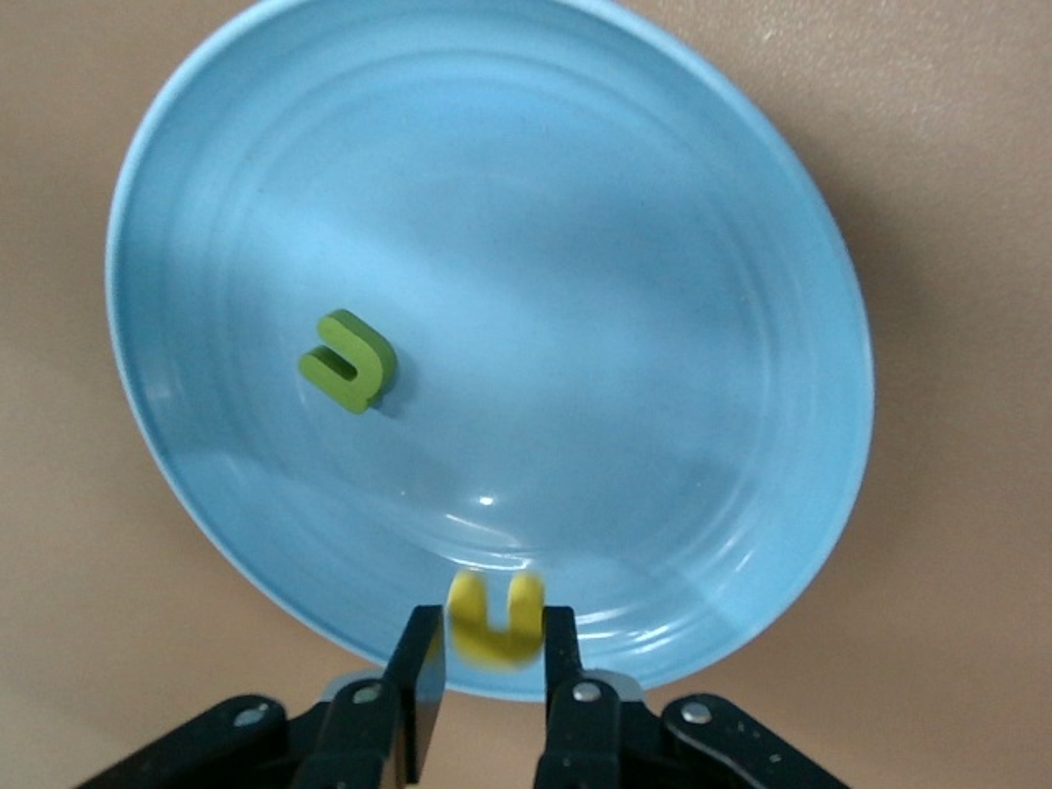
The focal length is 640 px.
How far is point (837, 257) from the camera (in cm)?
12.3
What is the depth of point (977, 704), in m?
0.192
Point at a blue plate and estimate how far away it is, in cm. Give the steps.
Location: (691, 265)
Opposite edges: (114, 343), (870, 343)
Size in pixels = 870 - 114 = 756 px
Actual size ~ 18.9 cm
Distance = focal length * actual size / size in pixels = 640 * 18.9 / 756 = 16.0 cm
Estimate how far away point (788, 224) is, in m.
0.129
